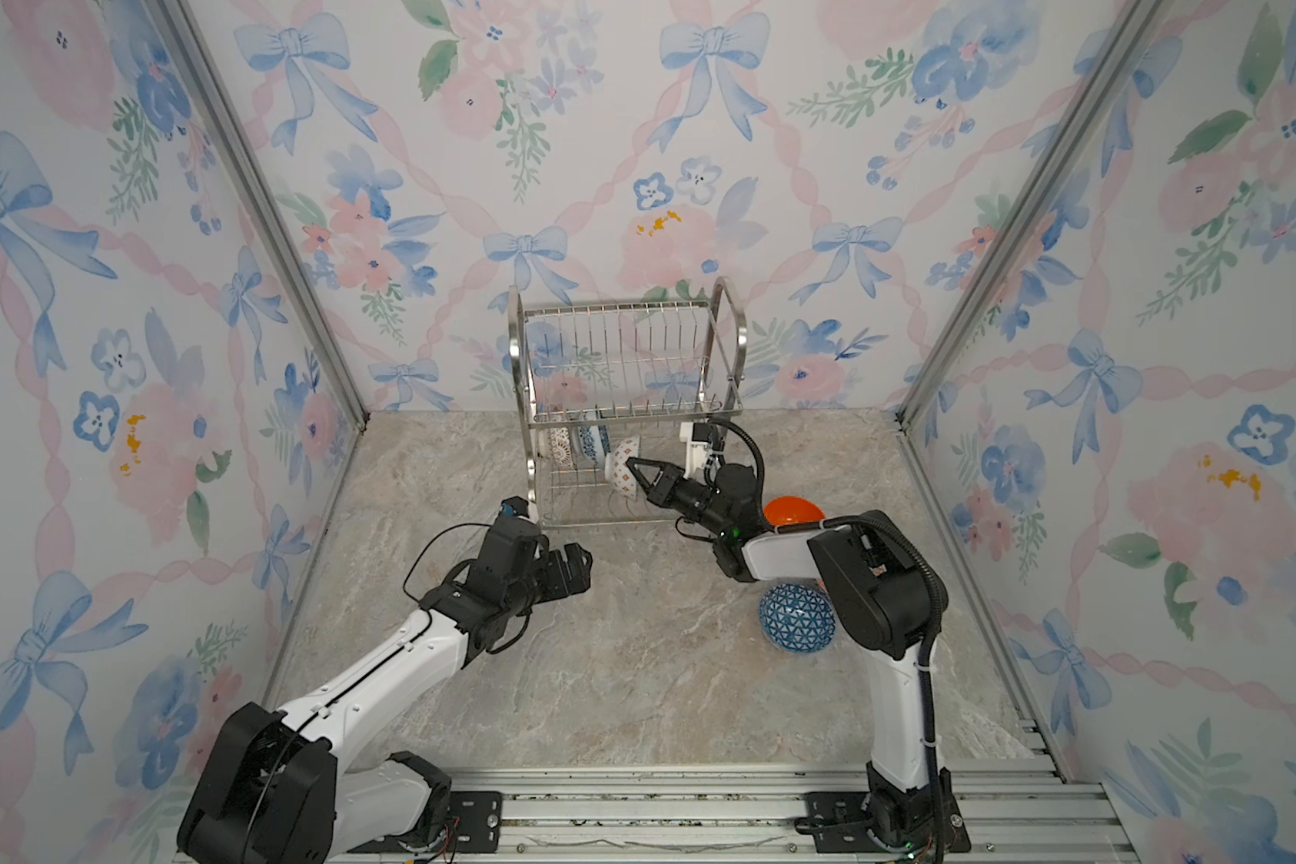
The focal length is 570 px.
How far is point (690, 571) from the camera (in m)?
0.995
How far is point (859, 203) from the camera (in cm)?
91.5
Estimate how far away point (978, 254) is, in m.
0.977
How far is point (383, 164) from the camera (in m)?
0.868
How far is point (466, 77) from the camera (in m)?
0.783
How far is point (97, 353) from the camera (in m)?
0.596
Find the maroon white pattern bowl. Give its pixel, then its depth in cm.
(559, 440), 100.3 cm
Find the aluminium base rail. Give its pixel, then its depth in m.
(563, 837), 0.753 m
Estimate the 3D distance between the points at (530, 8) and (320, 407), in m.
0.761
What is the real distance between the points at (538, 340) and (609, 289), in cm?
17.9
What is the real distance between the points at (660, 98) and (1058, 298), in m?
0.662
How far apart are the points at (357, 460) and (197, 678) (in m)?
0.513
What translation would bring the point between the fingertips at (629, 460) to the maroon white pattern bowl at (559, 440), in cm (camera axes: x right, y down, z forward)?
-12.1, -3.6, 5.8
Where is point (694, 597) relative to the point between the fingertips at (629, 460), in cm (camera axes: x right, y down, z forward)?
10.9, 23.1, 1.9
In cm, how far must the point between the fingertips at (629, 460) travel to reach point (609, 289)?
32.4
